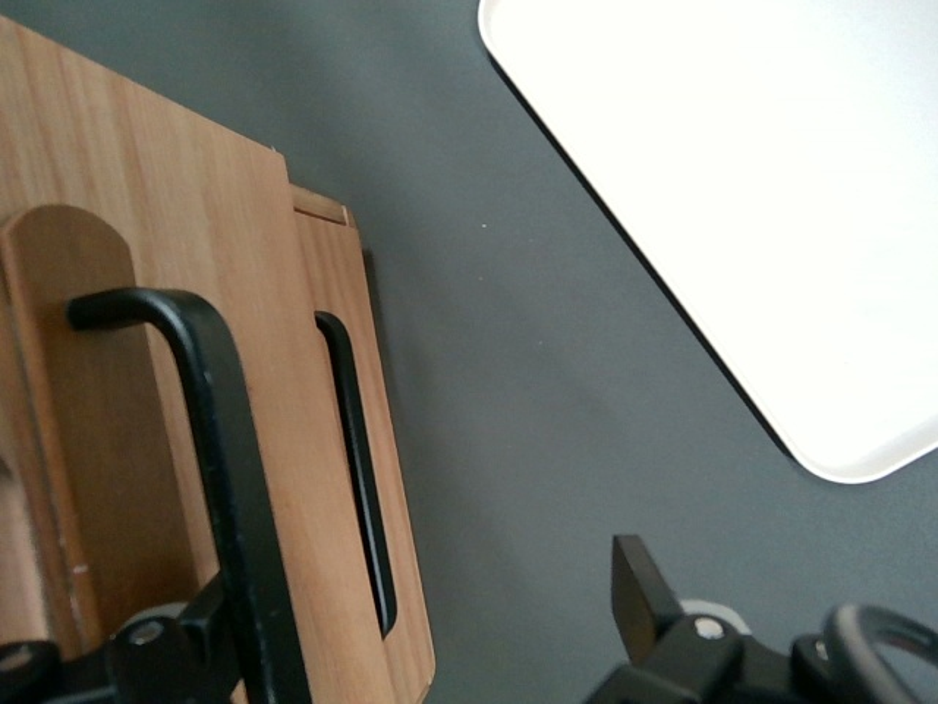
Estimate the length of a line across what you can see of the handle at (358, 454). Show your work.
Real span ≈ 15.6 cm
Edges: (329, 313), (394, 623)
Span in pixels = √((394 − 329)² + (623 − 313)²) = 317 px
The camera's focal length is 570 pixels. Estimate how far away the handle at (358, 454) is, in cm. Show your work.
Depth = focal length × real span / span in pixels = 570 × 15.6 / 317 = 28.1 cm
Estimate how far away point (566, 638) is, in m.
0.39
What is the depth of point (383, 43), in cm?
38.2
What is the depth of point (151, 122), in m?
0.17
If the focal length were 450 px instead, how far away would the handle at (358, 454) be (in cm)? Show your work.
Depth = focal length × real span / span in pixels = 450 × 15.6 / 317 = 22.1 cm
